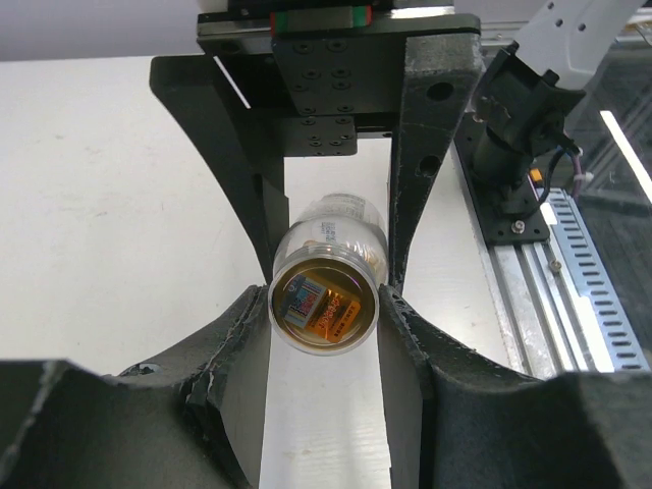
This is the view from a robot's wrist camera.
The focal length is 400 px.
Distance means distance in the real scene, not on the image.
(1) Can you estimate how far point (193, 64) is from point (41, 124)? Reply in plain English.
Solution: I get 21.0 inches.
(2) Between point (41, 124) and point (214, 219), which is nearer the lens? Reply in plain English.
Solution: Point (214, 219), I think.
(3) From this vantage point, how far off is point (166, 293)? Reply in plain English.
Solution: About 15.7 inches from the camera.
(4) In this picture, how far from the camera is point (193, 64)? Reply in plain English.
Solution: It's 4.7 inches away.
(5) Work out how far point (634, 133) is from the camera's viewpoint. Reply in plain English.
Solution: About 20.1 inches from the camera.
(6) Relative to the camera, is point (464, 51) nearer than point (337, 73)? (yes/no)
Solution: Yes
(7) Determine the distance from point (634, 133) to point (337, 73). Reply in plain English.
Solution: Close to 21.8 inches.
